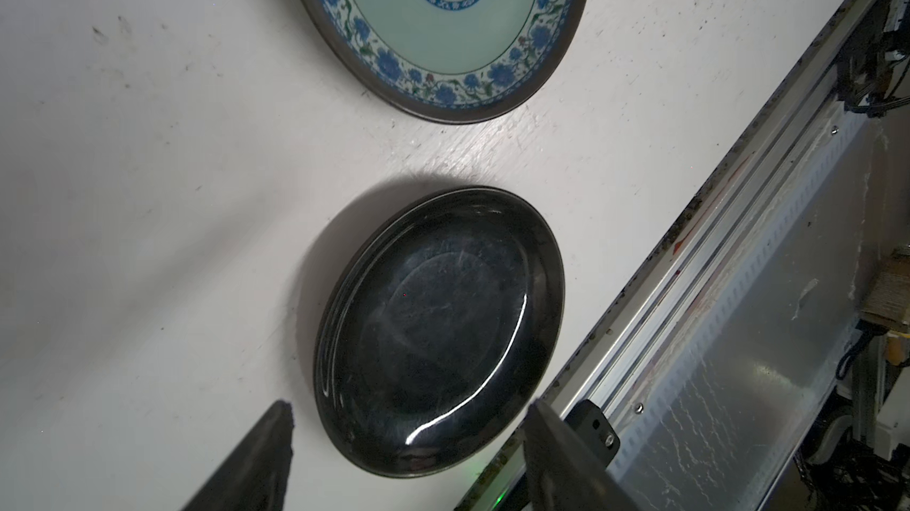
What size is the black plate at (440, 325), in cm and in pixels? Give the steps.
True size ≈ 14.6 cm
Edges: (360, 466), (518, 197)
Apparent size = √((518 - 360)² + (466 - 197)²) = 312 px
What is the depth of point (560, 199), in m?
0.227
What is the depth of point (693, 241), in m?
0.312
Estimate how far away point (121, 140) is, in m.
0.123
